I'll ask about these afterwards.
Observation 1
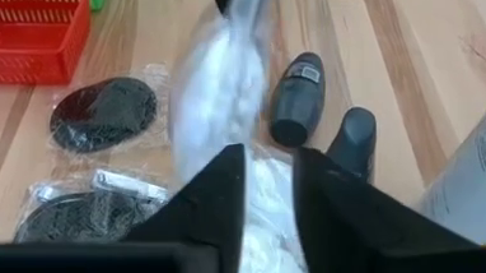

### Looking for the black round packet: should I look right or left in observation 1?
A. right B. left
B. left

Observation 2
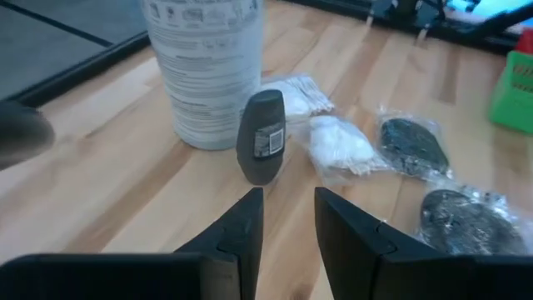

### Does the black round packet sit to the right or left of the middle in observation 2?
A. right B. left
A. right

